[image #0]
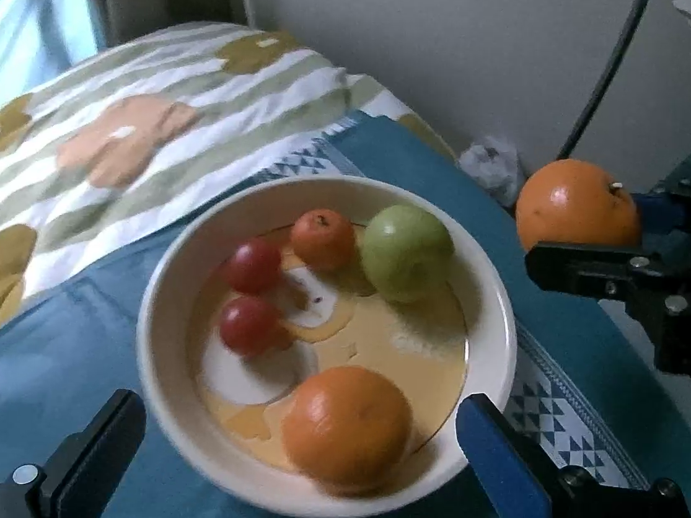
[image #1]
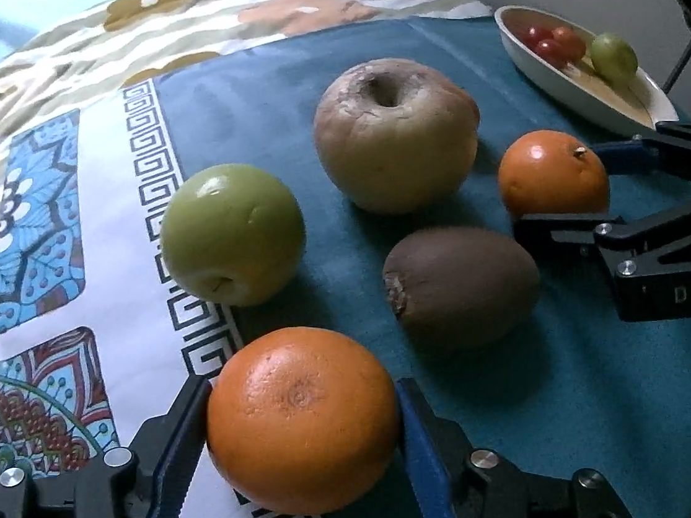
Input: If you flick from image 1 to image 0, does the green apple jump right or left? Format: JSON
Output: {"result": "right"}
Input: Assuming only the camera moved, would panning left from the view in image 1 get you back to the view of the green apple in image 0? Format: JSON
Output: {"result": "yes"}
